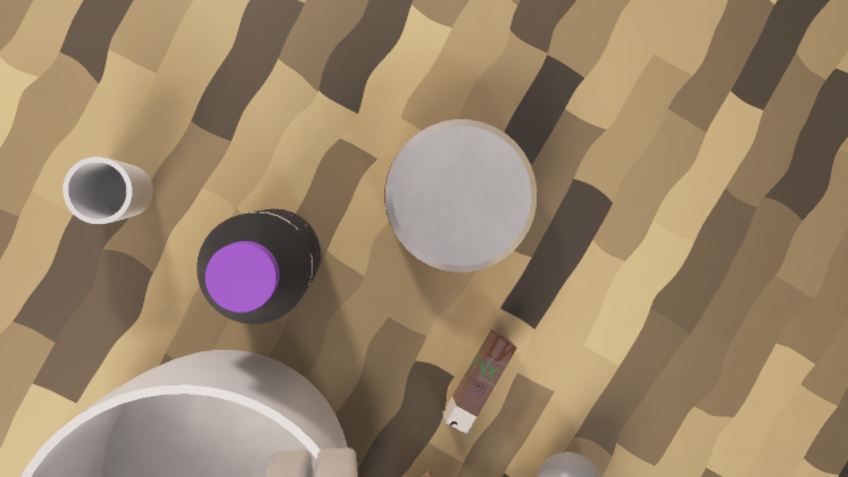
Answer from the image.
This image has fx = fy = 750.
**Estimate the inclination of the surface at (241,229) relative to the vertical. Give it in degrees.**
30°

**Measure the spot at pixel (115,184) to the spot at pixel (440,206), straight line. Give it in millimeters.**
185 millimetres

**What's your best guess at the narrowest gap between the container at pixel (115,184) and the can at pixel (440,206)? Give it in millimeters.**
132 millimetres

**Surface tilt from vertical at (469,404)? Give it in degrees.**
90°

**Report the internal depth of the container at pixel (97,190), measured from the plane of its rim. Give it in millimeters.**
40 millimetres

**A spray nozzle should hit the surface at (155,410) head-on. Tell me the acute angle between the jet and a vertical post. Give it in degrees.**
0°

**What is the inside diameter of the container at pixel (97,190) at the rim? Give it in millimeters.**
29 millimetres

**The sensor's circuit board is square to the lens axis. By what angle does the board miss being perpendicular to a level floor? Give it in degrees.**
84°

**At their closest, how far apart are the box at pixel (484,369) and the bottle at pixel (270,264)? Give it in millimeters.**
108 millimetres

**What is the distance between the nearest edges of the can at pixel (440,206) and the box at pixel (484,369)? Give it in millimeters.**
41 millimetres

